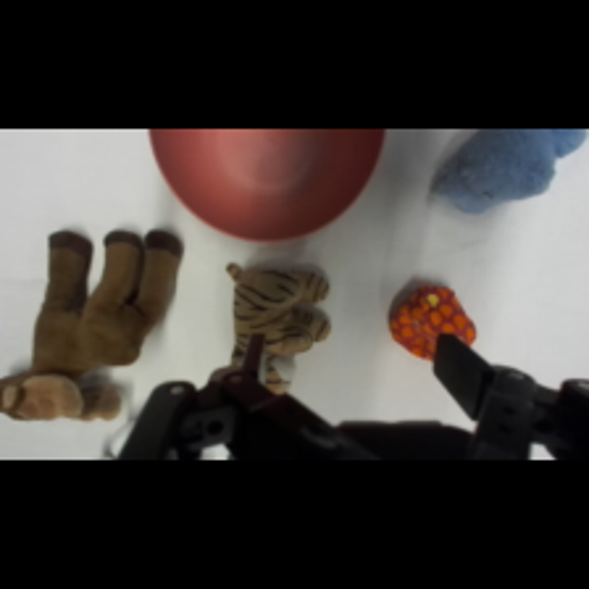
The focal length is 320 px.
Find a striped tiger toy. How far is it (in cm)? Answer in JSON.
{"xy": [277, 306], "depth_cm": 25.7}
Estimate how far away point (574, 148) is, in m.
0.248
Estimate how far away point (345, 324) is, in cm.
33.7
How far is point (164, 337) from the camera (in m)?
0.342
